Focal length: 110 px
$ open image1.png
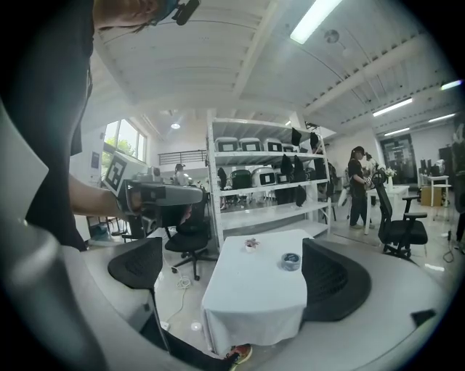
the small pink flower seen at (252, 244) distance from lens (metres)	0.58
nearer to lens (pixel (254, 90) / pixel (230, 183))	pixel (230, 183)
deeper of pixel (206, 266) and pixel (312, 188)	pixel (312, 188)
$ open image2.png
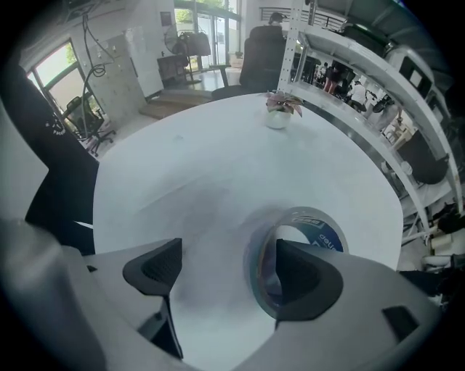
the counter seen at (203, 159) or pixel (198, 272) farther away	counter seen at (203, 159)
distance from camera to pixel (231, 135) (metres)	0.19
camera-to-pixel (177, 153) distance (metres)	0.17
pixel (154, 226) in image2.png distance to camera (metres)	0.11
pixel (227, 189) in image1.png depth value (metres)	1.16
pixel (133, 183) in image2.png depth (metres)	0.14
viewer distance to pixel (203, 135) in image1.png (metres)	5.87
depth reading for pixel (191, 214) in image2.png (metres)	0.12
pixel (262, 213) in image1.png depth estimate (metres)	1.50
